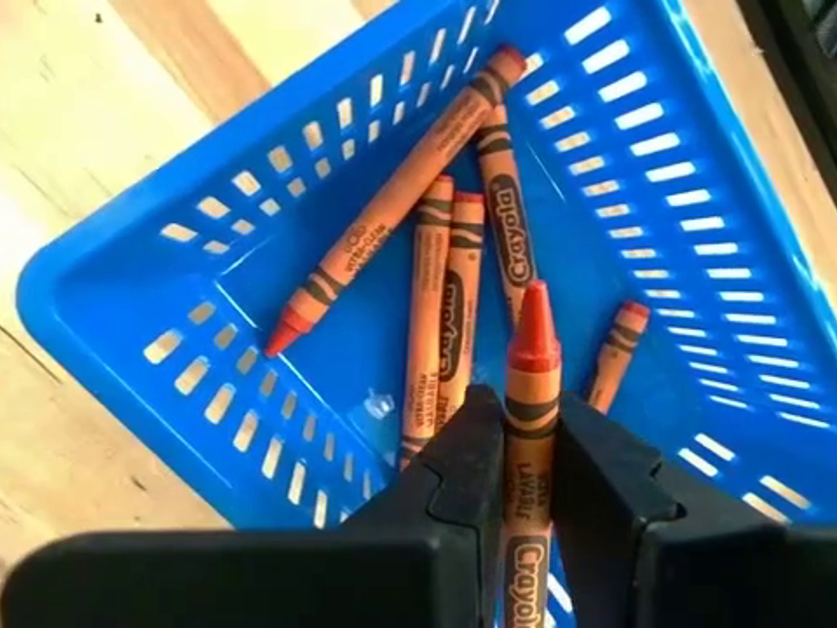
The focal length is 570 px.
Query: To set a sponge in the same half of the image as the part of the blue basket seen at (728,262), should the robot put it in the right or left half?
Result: right
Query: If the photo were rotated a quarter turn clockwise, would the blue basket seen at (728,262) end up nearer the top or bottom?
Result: bottom
